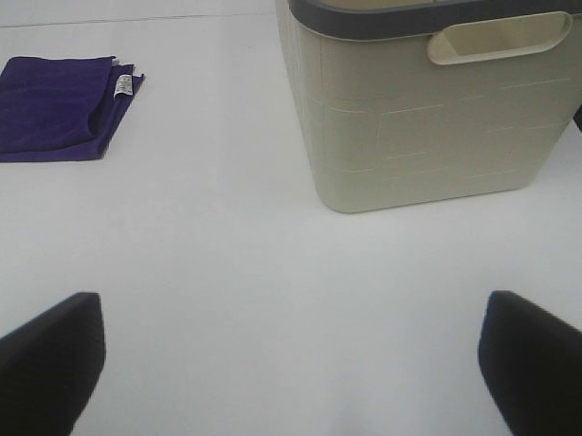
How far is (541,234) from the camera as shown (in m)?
0.434

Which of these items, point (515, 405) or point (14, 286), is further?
point (14, 286)

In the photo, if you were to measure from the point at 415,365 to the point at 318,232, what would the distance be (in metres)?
0.143

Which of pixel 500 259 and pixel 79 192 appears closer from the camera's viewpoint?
pixel 500 259

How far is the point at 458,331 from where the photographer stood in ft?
1.247

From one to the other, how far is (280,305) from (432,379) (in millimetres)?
130

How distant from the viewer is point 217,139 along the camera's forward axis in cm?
52.4

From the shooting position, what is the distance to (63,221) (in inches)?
18.11

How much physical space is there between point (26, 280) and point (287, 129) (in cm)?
29.7

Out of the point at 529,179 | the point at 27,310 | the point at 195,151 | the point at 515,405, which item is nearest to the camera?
the point at 515,405

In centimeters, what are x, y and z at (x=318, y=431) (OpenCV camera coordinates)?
(1.9, 14.9, 33.8)

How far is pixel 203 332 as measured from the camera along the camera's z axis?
0.386m

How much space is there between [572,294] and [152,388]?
34.4 centimetres

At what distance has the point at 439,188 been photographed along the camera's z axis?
43.8 cm

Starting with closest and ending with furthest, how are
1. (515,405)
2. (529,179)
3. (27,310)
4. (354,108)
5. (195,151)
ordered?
1. (515,405)
2. (354,108)
3. (27,310)
4. (529,179)
5. (195,151)

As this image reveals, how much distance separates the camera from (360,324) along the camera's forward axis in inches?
15.20

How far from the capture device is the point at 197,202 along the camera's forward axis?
1.543 feet

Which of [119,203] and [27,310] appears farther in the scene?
[119,203]

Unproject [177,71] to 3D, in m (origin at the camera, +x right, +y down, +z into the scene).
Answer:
(-0.145, -0.187, 0.604)

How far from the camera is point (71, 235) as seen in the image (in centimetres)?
44.9

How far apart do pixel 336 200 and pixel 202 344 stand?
0.172 m

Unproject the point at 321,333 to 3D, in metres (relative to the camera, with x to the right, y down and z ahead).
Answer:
(0.025, 0.092, 0.383)

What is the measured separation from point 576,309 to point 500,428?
0.124m
